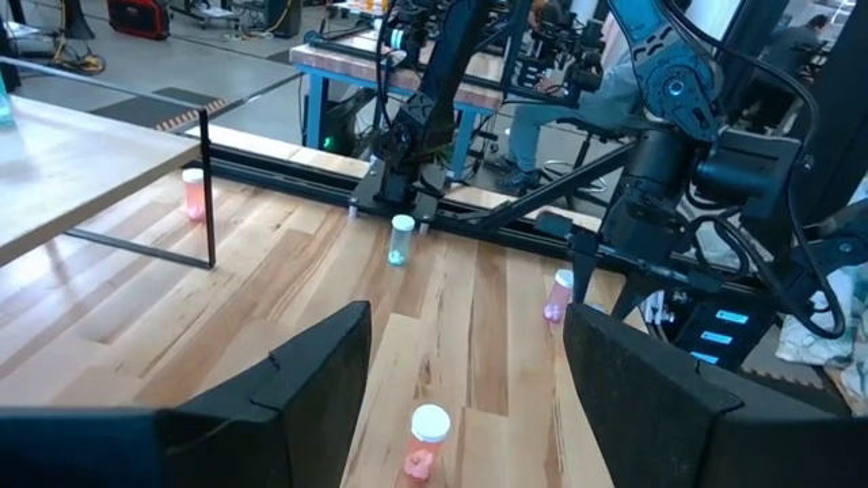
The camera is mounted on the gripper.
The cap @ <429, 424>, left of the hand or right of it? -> left
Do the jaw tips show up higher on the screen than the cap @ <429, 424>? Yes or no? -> yes
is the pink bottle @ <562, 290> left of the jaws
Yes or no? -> no
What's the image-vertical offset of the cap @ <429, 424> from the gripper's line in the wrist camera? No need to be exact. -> down by 16 centimeters
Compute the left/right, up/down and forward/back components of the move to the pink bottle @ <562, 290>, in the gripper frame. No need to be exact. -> right by 13 centimeters, down by 16 centimeters and forward by 36 centimeters
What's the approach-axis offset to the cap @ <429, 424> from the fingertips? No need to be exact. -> roughly 15 centimeters
